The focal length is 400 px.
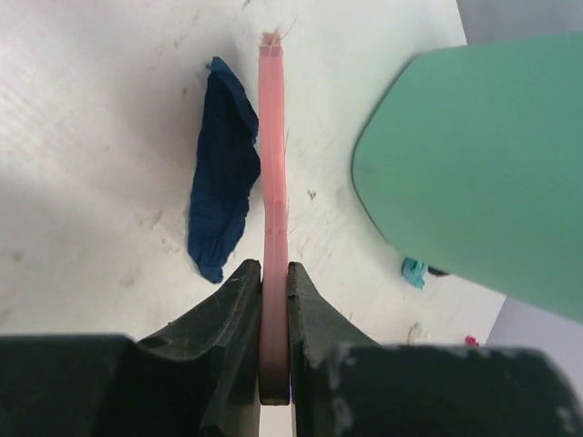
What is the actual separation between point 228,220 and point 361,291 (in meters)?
0.205

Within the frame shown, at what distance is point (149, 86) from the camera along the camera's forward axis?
0.224m

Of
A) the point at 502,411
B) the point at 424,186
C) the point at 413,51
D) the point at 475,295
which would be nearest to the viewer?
the point at 502,411

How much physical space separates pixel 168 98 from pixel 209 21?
0.054 m

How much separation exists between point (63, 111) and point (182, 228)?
9.7 cm

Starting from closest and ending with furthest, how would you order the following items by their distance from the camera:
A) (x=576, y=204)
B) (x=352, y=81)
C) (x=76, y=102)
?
(x=76, y=102) < (x=576, y=204) < (x=352, y=81)

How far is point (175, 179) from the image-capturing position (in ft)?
0.812

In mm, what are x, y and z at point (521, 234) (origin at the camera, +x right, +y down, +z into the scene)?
(150, 10, 257)

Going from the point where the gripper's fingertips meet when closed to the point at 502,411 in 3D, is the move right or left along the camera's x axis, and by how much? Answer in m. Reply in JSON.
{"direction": "right", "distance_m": 0.023}

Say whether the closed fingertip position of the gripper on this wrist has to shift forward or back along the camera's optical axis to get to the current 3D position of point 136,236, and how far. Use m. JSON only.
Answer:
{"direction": "forward", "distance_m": 0.089}

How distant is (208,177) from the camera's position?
0.860 ft

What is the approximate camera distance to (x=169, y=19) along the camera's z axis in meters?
0.223

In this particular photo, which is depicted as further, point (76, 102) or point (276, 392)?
point (76, 102)

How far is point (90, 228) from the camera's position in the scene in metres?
0.219

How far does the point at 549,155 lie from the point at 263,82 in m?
0.196

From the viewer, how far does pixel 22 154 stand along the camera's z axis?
7.43 inches

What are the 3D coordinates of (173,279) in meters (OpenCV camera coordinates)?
(-0.079, 0.041, 0.263)

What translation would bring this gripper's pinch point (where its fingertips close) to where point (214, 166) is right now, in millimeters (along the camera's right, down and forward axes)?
(-45, -54, 114)

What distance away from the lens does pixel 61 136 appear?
0.651 feet

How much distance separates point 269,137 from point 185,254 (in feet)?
0.466

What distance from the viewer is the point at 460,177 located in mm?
279

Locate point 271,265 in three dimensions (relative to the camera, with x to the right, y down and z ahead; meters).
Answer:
(-0.006, 0.015, 0.129)

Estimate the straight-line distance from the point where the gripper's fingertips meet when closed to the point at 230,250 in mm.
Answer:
143

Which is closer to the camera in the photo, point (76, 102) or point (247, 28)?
point (76, 102)

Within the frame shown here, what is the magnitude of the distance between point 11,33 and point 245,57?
0.431 ft

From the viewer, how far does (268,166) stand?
0.487 feet

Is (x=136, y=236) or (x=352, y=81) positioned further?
(x=352, y=81)
